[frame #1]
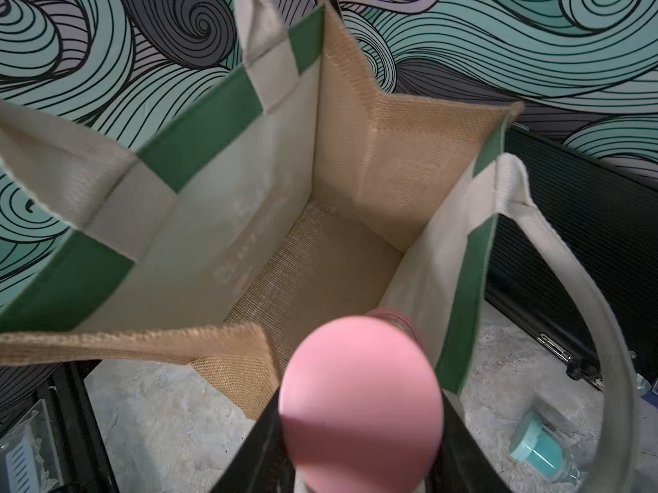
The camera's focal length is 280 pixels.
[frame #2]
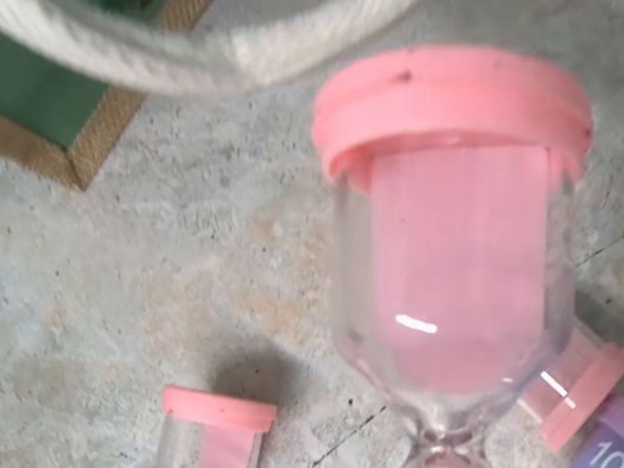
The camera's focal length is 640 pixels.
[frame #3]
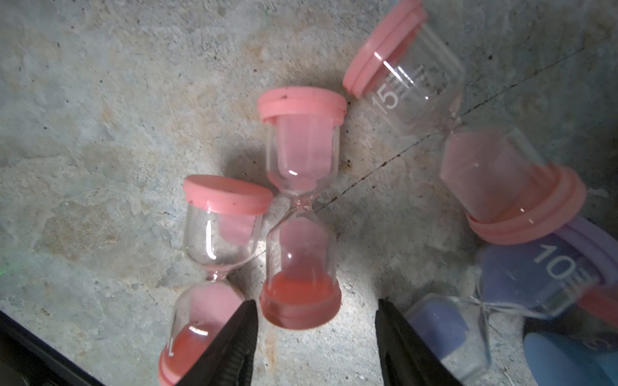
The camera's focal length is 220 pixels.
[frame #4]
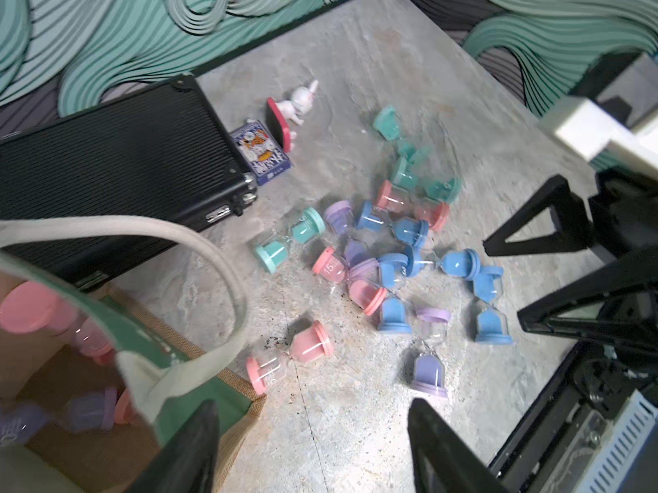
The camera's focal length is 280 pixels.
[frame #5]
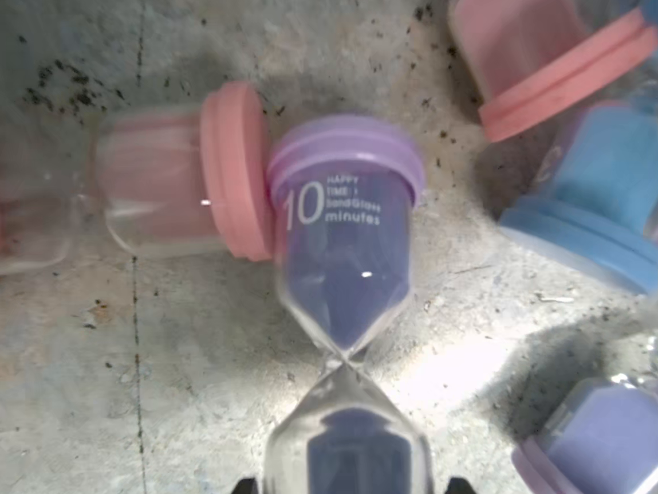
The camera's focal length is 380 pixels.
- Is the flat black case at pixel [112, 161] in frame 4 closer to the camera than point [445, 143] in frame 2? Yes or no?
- No.
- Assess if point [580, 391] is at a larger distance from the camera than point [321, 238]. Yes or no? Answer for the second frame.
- No.
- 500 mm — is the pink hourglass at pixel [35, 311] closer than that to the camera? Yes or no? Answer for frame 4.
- Yes.
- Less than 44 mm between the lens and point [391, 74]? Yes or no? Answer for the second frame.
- No.
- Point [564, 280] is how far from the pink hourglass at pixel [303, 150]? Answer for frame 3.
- About 127 mm.
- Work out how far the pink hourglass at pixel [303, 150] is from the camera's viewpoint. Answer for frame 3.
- About 98 mm.
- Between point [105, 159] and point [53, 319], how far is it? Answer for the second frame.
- About 73 mm.
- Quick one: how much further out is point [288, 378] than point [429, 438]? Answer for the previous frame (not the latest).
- About 280 mm.
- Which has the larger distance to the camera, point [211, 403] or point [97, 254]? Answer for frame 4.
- Point [97, 254].
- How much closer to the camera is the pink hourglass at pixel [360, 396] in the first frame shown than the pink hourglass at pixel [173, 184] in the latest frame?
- 31 mm.
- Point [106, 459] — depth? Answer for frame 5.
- About 151 mm.
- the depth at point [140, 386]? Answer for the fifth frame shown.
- About 146 mm.
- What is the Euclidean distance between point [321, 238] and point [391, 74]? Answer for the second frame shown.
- About 207 mm.
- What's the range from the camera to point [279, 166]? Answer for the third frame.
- About 101 mm.
